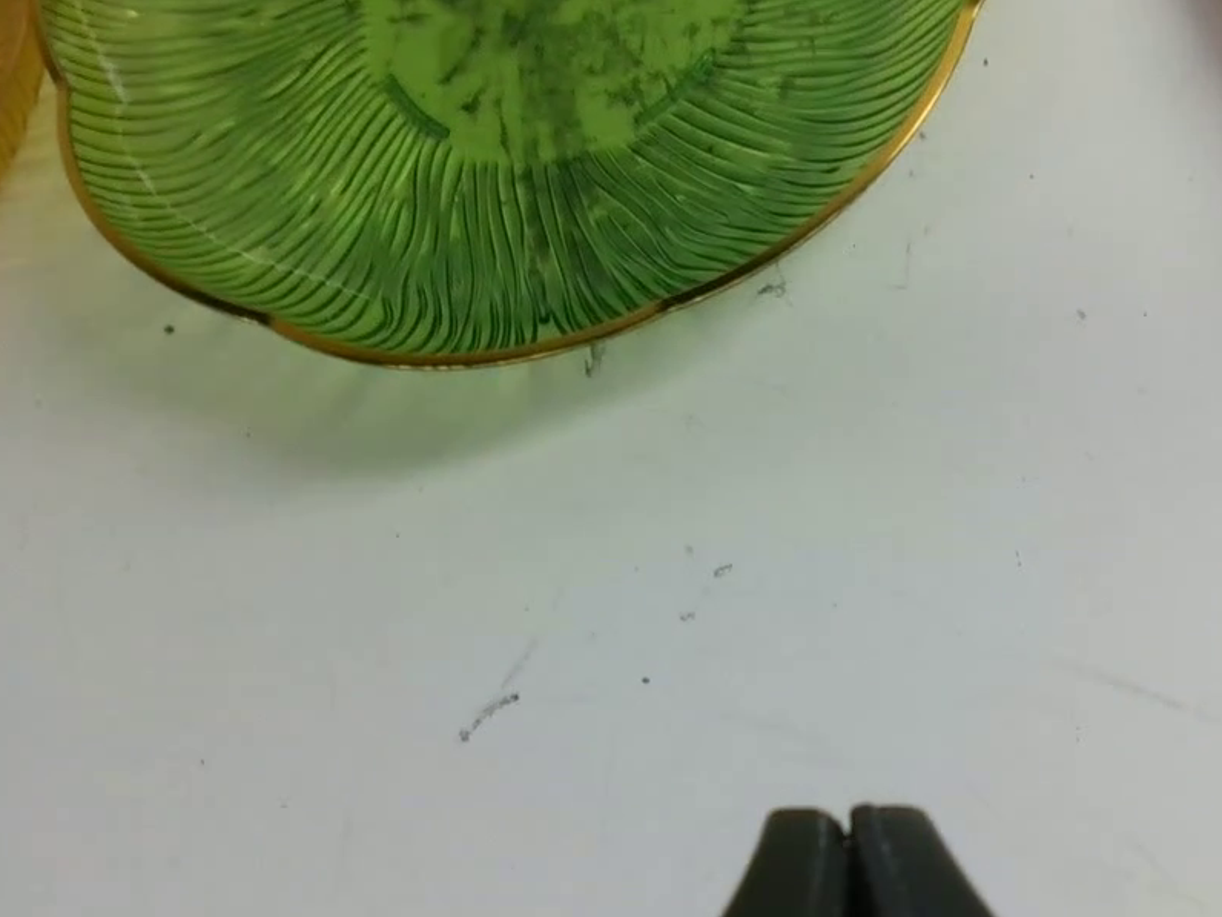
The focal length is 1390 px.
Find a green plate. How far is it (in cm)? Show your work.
Pixel: (444, 166)
Opposite edges: (69, 168), (880, 168)
Span in the image = 880 - 69 = 811 px
Actual span ≈ 19.7 cm
Depth = focal length · actual span / span in the image = 1390 · 19.7 / 811 = 33.8 cm
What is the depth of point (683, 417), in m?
0.332
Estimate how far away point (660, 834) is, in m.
0.308
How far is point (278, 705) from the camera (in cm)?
33.3
